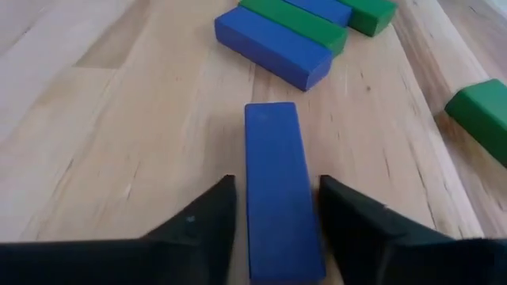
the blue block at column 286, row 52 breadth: 2.3 centimetres
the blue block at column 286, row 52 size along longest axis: 6.6 centimetres
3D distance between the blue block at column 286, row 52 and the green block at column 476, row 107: 8.7 centimetres
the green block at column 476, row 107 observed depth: 11.1 centimetres
